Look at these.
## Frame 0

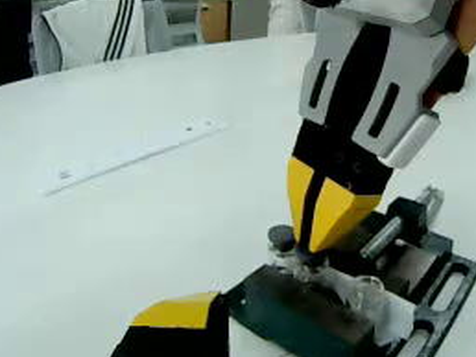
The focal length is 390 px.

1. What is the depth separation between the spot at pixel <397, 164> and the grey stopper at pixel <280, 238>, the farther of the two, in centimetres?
about 7.1 cm
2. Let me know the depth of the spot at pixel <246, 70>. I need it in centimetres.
about 94.4 cm
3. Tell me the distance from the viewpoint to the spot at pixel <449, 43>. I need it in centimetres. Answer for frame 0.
about 14.3 cm
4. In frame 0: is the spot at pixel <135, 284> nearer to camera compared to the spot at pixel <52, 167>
yep
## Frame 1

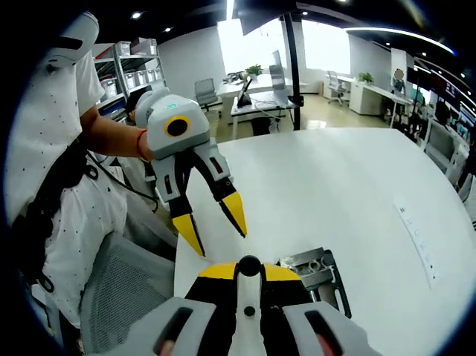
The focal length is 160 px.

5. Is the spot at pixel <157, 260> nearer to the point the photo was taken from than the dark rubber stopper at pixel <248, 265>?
nope
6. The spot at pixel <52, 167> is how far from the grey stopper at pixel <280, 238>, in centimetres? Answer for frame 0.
about 38.3 cm
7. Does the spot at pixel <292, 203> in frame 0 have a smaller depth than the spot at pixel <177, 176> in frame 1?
nope
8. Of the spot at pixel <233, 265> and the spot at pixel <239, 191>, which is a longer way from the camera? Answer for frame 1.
the spot at pixel <239, 191>
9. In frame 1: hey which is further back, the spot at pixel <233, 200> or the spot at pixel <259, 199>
the spot at pixel <259, 199>
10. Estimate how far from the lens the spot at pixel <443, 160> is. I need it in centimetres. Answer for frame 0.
about 46.3 cm
